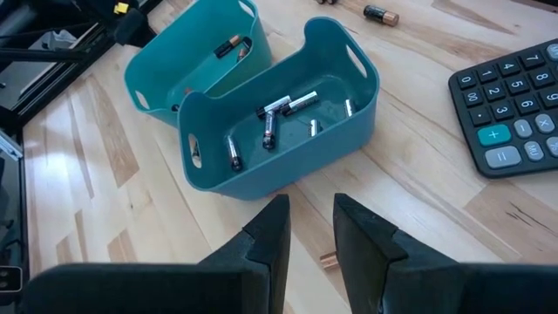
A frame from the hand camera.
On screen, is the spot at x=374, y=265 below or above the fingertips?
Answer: below
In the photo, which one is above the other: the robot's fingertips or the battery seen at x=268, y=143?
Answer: the battery seen at x=268, y=143
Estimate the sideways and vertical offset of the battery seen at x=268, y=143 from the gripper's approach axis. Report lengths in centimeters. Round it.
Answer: left: 3cm, down: 5cm
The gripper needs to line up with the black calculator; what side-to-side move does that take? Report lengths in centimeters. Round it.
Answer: right: 19cm
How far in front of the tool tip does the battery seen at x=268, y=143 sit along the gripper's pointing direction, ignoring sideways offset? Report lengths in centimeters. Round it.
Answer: 23cm
